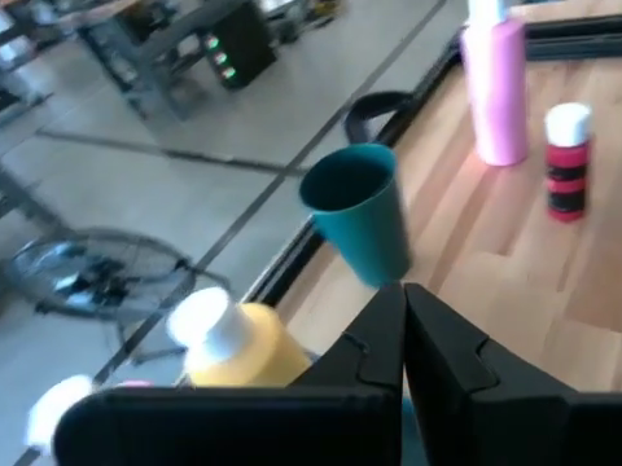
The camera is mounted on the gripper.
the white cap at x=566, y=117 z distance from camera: 30.4 centimetres
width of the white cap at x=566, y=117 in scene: 2.9 centimetres
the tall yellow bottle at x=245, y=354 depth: 19.0 centimetres
